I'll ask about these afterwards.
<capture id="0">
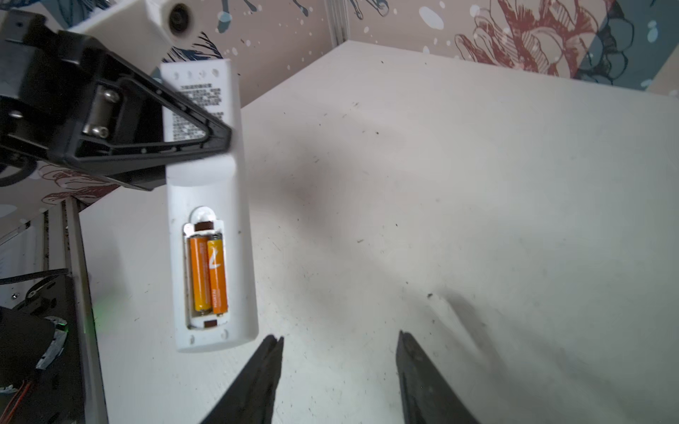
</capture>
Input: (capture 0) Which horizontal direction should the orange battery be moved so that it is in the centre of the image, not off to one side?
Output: right
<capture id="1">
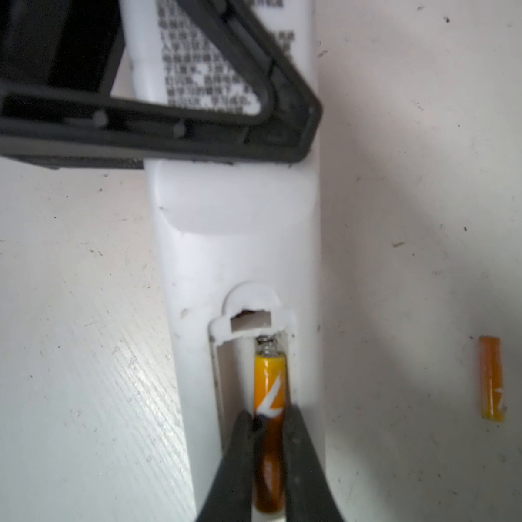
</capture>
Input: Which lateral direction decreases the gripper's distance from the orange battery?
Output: right
